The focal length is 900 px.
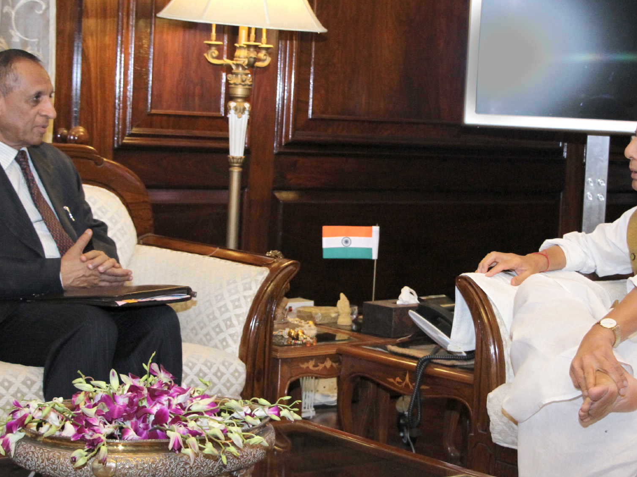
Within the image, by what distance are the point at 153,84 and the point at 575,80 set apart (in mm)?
1621

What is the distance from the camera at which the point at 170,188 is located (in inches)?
138

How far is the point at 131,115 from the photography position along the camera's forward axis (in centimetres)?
335

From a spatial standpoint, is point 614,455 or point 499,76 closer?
point 614,455

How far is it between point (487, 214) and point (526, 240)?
0.31 meters

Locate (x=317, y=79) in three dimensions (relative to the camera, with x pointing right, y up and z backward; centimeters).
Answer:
(-1, 67, -378)

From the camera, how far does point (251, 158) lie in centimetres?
365

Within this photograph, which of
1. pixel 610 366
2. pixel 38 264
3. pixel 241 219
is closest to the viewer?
pixel 610 366

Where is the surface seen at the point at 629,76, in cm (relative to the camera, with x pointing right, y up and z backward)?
(123, 64, -353)

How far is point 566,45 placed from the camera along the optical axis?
3.47 metres

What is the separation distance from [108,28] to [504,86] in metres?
1.48

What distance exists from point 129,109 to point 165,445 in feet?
7.40

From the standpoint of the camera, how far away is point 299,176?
3.81 metres

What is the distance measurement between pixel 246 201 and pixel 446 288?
46.2 inches

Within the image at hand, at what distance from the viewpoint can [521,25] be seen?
3.41 meters

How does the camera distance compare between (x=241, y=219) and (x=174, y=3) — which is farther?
(x=241, y=219)

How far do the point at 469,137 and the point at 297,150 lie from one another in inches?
36.8

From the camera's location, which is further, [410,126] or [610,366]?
[410,126]

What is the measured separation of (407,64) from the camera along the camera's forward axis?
13.2 feet

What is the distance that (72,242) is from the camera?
2.41 metres

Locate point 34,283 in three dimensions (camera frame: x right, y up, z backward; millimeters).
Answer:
(-679, -107, -2174)

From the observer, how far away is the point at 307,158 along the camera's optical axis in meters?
3.82

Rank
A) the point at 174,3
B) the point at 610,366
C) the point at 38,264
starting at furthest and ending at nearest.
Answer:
the point at 174,3, the point at 38,264, the point at 610,366
